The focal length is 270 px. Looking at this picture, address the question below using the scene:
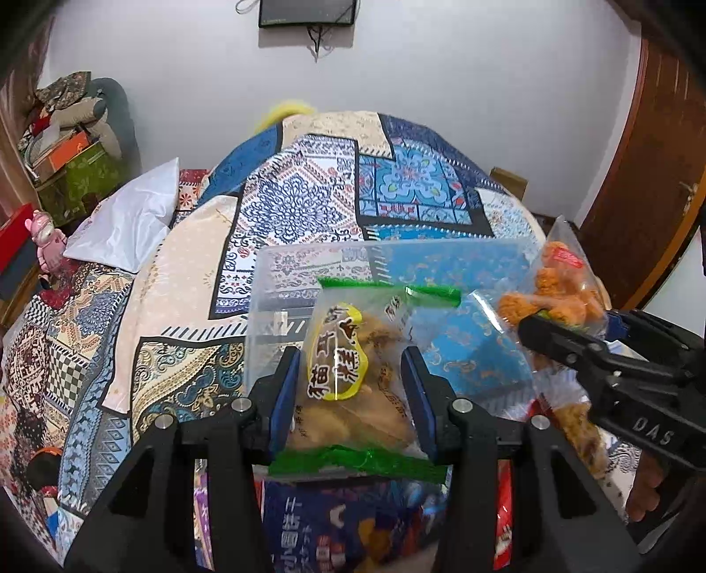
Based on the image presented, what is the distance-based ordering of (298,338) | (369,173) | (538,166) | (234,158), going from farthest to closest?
(538,166) > (234,158) > (369,173) > (298,338)

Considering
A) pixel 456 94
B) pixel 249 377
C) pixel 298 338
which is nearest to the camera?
pixel 249 377

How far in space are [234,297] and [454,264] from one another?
0.794 feet

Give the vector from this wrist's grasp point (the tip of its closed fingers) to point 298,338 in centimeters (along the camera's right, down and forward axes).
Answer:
(-4.7, 1.1, 9.7)

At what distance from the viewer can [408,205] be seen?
404 mm

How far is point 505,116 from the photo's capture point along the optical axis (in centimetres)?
107.1

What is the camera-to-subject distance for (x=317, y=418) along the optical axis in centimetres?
9.2

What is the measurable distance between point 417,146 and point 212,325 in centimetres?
45.4

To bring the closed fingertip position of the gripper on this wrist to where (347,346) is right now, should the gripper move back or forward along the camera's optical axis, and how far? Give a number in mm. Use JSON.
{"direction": "back", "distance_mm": 36}

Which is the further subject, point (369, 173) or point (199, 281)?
point (369, 173)

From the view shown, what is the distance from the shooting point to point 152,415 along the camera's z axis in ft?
0.516

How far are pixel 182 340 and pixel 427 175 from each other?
437 millimetres

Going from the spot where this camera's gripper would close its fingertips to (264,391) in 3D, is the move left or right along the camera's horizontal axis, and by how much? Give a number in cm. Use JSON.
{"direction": "left", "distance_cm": 3.0}

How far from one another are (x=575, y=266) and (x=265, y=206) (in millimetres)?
358

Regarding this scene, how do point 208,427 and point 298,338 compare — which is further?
point 298,338

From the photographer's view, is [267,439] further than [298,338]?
No

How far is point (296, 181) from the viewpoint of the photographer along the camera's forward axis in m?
0.376

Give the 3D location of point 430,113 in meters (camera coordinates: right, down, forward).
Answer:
(0.373, -0.836, 1.092)

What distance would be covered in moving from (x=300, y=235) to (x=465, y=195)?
0.983ft

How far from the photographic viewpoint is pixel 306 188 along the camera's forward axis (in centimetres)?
37.6

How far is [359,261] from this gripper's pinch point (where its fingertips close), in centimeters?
17.3

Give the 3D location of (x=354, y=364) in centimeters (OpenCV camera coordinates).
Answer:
(0.0, 2.8, 9.3)

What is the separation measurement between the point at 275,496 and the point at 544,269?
0.728 feet

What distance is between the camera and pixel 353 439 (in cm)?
9.3

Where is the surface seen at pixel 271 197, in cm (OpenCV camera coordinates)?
(-11.8, -12.5, 36.1)

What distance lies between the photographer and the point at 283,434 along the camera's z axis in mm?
74

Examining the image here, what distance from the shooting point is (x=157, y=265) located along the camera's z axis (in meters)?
0.264
